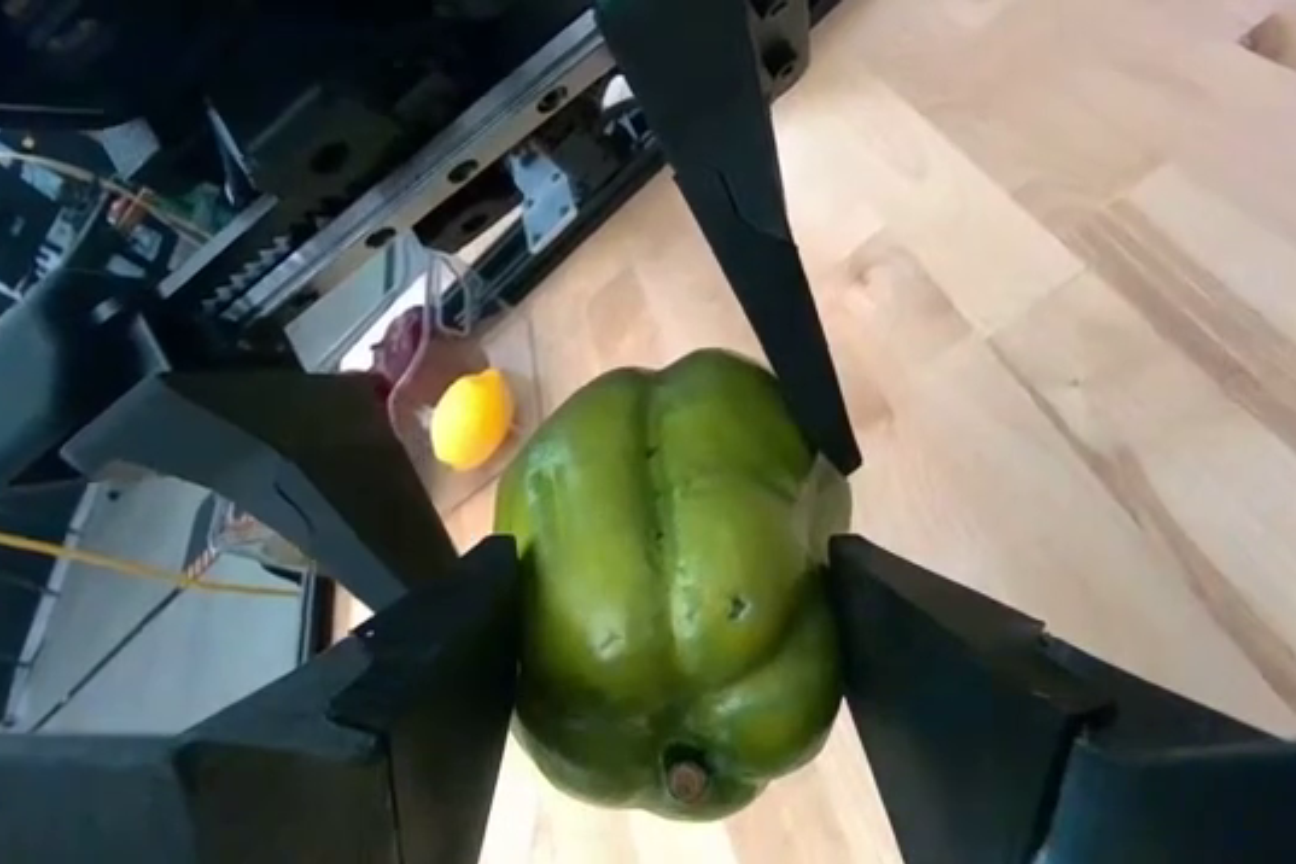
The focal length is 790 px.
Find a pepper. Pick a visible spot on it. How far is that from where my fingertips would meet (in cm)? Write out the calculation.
Where the fingertips would meet: at (683, 579), depth ≈ 11.0 cm
Pepper: at (672, 508), depth ≈ 10.3 cm
Ahead = object depth - fingertip depth = 10.3 - 11.0 = -0.7 cm
Right of the fingertips ≈ -0.2 cm
Down from the fingertips ≈ -1.0 cm
Straight-line distance = sqrt(ahead^2 + right^2 + down^2) = sqrt((-0.7)^2 + (-0.2)^2 + (-1.0)^2) = 1.2 cm
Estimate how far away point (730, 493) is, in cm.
10.2
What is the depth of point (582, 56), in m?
0.13
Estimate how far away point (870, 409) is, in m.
0.36
